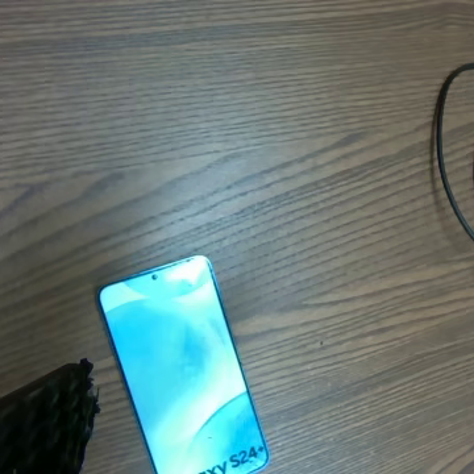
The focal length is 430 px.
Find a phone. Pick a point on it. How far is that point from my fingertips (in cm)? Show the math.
Where the fingertips would meet: at (294, 389), depth ≈ 9.5 cm
Phone: at (173, 344), depth ≈ 28.4 cm
Forward = object depth - fingertip depth = 28.4 - 9.5 = 18.9 cm
Right of the fingertips ≈ -8.3 cm
Down from the fingertips ≈ 3.7 cm
Straight-line distance = √(forward² + right² + down²) = √(18.9² + (-8.3)² + 3.7²) = 21.0 cm
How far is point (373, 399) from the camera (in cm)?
34.2
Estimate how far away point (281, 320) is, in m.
0.318
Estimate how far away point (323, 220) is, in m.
0.332
